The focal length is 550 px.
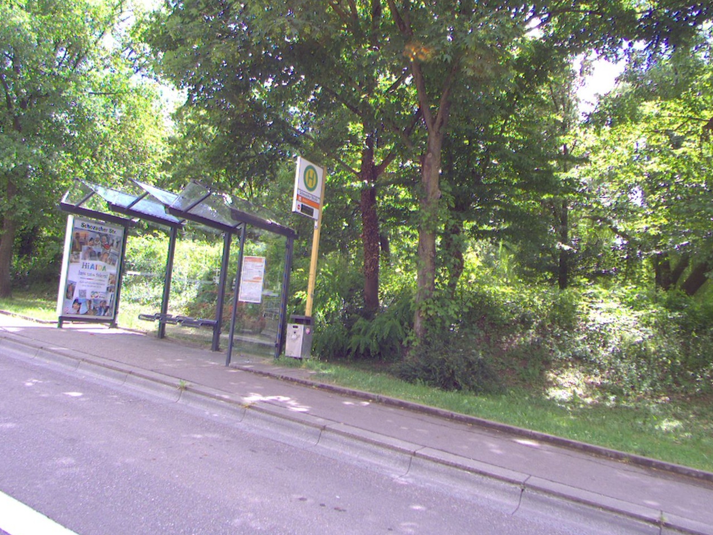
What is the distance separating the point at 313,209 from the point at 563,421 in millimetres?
5162

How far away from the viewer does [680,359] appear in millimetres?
11318

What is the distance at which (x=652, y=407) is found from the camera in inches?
381

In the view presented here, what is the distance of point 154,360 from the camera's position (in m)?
8.28

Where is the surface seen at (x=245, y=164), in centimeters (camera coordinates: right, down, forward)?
(-272, -241, 1349)

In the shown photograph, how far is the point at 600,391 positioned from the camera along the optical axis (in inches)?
413

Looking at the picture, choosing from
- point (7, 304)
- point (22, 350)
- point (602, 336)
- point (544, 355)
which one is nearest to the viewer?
point (22, 350)

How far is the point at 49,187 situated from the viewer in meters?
15.9

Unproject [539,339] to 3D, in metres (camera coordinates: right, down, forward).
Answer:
(4.05, 1.55, 12.47)

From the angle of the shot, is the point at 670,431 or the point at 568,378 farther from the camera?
the point at 568,378

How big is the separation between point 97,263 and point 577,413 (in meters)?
9.75

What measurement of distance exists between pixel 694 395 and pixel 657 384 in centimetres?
65

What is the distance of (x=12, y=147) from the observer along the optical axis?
44.3 feet

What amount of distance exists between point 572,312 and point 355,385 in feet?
24.9

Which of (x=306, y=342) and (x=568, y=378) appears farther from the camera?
(x=568, y=378)

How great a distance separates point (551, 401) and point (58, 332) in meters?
9.08

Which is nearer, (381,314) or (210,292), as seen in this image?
(381,314)

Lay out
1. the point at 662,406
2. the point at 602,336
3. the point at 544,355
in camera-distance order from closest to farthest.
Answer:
1. the point at 662,406
2. the point at 544,355
3. the point at 602,336

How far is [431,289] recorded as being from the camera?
9.82 meters

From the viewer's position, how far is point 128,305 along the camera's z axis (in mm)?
17079

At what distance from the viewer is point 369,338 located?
1181cm

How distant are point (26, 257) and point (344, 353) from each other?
15.8 meters

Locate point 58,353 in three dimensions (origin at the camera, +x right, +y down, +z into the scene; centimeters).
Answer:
(-433, 120, 784)
